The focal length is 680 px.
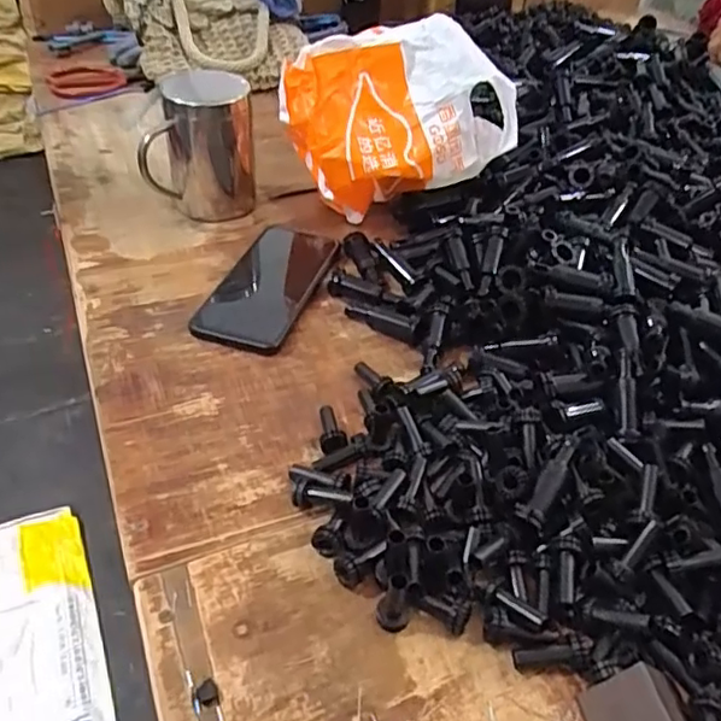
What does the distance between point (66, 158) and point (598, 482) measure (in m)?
0.62

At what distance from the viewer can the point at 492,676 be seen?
0.36m

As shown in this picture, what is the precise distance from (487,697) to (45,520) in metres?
1.07

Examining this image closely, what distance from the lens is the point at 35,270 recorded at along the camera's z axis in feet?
5.54

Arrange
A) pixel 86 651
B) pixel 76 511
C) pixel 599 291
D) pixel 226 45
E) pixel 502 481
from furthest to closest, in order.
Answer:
pixel 76 511 > pixel 86 651 > pixel 226 45 > pixel 599 291 > pixel 502 481

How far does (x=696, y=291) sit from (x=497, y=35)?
24.10 inches

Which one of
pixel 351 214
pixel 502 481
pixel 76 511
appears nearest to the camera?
pixel 502 481

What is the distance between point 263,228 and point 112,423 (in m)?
0.26

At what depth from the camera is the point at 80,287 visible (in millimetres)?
577

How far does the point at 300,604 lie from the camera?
0.39 m

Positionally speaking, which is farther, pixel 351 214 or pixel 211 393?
pixel 351 214

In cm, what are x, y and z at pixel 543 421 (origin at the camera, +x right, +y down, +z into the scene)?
(11.8, 3.9, 44.0)

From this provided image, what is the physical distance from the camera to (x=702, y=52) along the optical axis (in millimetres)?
875

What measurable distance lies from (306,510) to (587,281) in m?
0.27

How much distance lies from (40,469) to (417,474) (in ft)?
3.62

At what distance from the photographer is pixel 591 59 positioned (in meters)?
0.85

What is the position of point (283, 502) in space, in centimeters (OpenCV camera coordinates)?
(-4.7, 8.7, 43.2)

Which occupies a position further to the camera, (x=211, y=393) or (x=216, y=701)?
(x=211, y=393)

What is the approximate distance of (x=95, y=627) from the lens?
44.06 inches

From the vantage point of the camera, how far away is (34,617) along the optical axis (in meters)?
1.12

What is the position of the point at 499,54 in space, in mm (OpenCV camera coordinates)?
(194, -427, 922)

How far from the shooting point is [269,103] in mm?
848

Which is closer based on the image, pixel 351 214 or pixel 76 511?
pixel 351 214
